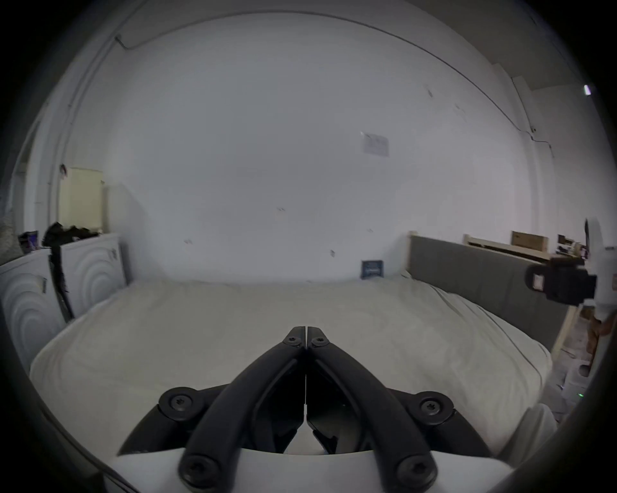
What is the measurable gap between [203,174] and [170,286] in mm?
748

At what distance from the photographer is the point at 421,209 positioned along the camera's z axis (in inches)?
50.35

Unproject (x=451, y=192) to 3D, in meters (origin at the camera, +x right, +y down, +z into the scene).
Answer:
(1.313, -0.509, 1.304)

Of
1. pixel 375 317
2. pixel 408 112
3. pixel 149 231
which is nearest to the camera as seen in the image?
pixel 375 317

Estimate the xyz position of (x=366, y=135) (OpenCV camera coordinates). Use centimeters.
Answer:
(41.7, -81.2, 112.5)

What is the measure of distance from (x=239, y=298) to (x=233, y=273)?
32.5 centimetres

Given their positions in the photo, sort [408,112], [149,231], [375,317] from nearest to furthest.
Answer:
[375,317]
[149,231]
[408,112]

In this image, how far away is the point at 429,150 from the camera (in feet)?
3.98

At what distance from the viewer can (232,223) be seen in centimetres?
109.7

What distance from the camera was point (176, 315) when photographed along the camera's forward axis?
2.036 feet

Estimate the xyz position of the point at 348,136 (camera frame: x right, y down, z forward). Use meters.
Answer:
(0.277, -0.779, 1.108)

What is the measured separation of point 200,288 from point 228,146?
2.981 feet

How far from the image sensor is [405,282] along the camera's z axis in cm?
106.8

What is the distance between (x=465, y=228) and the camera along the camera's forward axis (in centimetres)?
138.6

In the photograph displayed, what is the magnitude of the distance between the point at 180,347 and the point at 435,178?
1.95 metres

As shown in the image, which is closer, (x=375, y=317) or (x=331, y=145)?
(x=375, y=317)

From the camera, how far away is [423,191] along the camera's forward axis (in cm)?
125.9

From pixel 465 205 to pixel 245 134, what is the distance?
2038mm

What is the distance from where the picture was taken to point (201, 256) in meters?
1.09

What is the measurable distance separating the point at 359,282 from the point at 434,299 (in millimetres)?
489

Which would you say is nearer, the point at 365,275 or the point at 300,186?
the point at 300,186

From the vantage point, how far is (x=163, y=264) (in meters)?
1.06

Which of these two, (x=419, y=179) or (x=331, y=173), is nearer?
(x=331, y=173)
